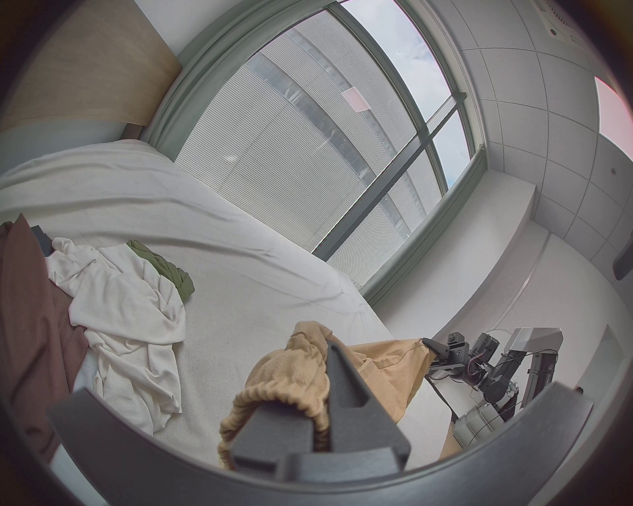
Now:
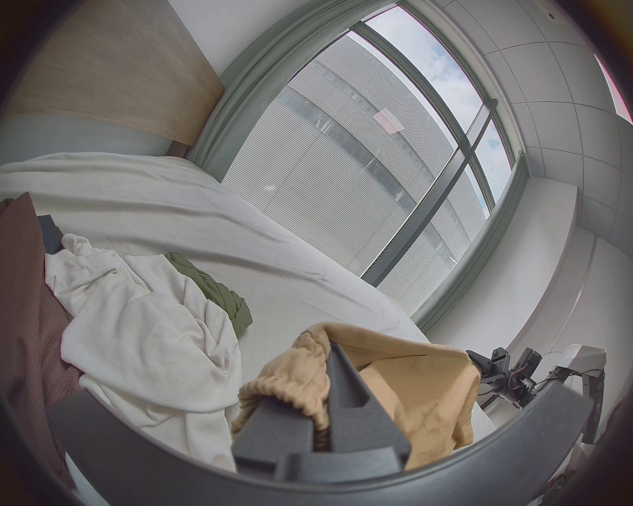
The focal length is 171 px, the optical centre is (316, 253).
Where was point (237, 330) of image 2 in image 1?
[182, 296]
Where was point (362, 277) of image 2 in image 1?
[314, 250]
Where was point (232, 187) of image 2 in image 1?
[187, 164]
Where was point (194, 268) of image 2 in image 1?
[149, 251]
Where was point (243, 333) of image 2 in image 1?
[188, 299]
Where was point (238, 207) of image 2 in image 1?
[190, 188]
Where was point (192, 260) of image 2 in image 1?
[147, 245]
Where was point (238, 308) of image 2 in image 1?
[183, 280]
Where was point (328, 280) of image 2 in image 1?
[272, 256]
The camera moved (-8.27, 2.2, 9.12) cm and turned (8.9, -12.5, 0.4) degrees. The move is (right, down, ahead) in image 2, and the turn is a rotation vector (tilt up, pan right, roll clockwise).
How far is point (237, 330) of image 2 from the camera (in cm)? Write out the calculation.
In image 1: (182, 296)
Lens distortion: too large to triangulate
Estimated depth ≈ 20.6 cm
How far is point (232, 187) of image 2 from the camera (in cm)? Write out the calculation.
In image 1: (187, 164)
Lens distortion: too large to triangulate
Estimated depth ≈ 99.6 cm
